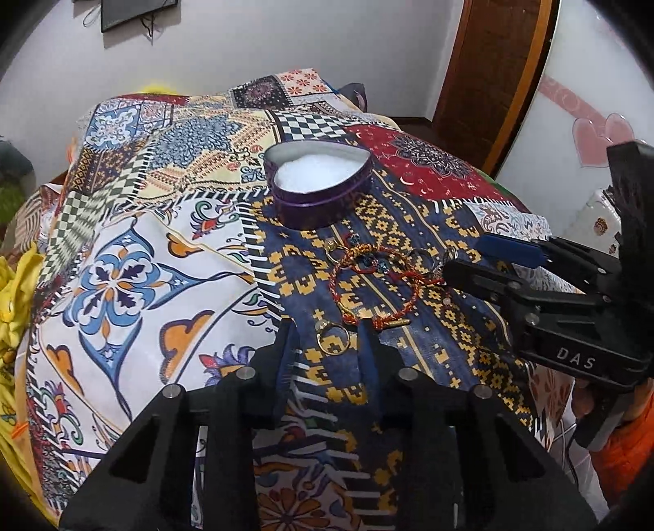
Estimate depth: the surface at 300,62.
[A] 109 cm [B] 198 cm [C] 357 cm
[A]
How far into the scene is the patchwork bedspread near 135,261, counting from the camera?
[A] 13 cm [B] 6 cm
[A]
camera to the surface at 416,201 distance pls
[A] 21 cm [B] 11 cm
[A]
Determine whether the surface at 435,92 is positioned at a distance of less than 400 cm from the camera.
[A] Yes [B] No
[A]
I want to know how far the surface at 365,290 is from the camera.
[A] 15 cm [B] 22 cm
[A]
